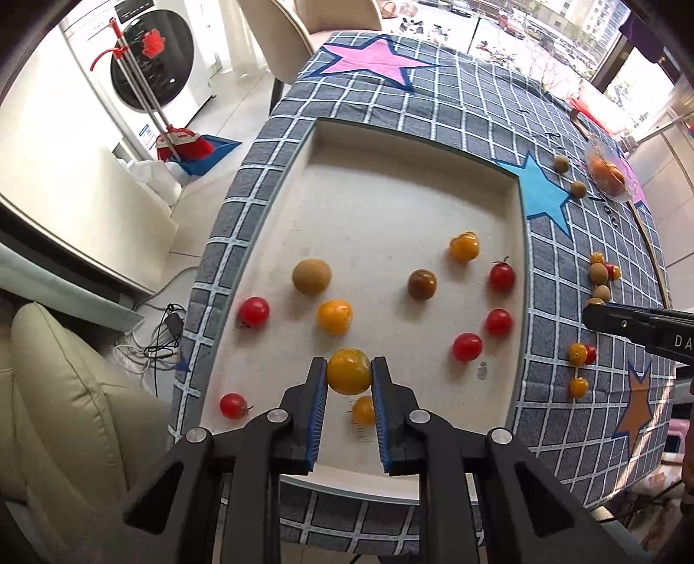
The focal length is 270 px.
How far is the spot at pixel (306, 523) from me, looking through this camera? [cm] Estimated at 15.3 cm.
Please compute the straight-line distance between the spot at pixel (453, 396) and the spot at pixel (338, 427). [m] Close to 0.091 m.
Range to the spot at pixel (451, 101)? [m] Roughly 0.287 m.
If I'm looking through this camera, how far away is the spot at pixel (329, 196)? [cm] The spot at pixel (329, 196) sits about 22.8 cm away.
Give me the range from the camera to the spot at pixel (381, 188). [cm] I'd say 23.3 cm.
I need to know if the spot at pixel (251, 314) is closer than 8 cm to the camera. no
